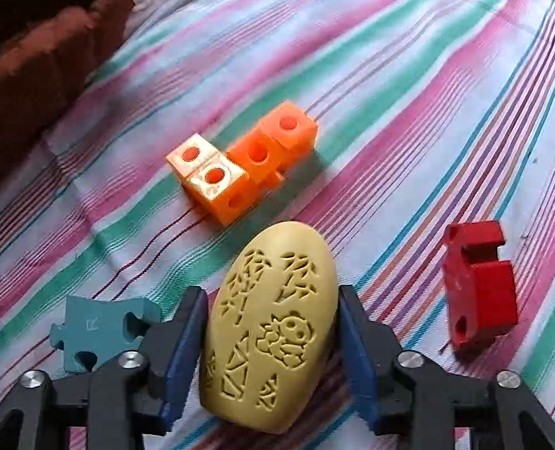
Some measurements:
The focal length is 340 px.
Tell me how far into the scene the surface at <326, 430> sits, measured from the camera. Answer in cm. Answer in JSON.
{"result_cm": 10.4}
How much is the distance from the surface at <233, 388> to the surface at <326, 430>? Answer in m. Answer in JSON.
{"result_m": 0.041}
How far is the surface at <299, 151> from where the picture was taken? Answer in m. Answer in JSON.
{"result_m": 0.151}
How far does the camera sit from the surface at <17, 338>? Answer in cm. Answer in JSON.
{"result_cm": 13.2}
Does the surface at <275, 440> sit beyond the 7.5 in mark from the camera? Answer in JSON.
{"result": false}
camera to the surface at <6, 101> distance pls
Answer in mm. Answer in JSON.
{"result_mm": 156}
